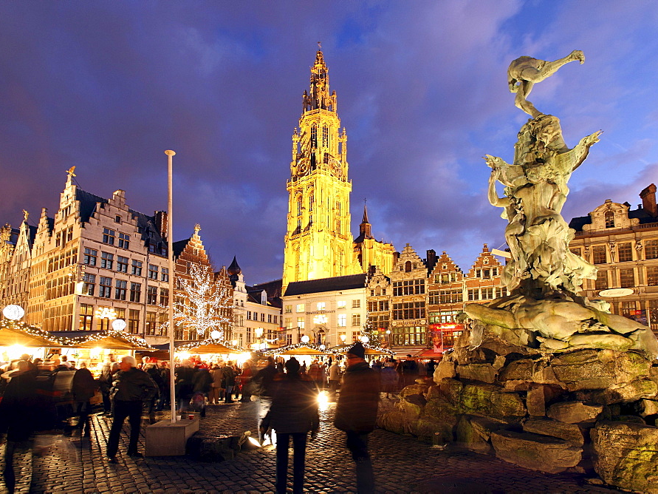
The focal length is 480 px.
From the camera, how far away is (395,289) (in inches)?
2114

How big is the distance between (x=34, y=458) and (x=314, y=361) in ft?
84.0

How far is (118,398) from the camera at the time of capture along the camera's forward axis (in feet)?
28.1

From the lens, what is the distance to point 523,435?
7.87 meters

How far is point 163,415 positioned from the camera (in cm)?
1557

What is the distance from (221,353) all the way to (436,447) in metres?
17.1

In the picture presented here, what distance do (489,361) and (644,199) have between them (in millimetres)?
38988

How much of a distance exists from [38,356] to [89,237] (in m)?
15.4

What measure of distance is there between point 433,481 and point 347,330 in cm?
5053

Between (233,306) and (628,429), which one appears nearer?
(628,429)

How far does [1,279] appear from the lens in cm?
5709

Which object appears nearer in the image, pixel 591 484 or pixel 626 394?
pixel 591 484

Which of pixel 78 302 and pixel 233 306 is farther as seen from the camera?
pixel 233 306

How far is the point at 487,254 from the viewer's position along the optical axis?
47.2 meters

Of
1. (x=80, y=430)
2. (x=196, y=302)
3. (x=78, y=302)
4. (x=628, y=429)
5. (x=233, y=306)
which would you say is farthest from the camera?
(x=233, y=306)

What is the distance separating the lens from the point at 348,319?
57617mm

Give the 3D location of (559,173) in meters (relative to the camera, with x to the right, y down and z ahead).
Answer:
(6.26, -1.99, 12.81)

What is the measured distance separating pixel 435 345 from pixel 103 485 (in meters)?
28.6

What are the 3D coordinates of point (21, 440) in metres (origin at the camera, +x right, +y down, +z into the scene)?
(-4.36, 2.74, 6.85)

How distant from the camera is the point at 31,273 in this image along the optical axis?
159ft

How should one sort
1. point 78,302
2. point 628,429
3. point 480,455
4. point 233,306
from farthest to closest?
point 233,306 → point 78,302 → point 480,455 → point 628,429

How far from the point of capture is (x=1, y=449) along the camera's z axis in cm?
988

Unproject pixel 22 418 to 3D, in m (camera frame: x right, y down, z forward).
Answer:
(-4.38, 2.46, 6.90)
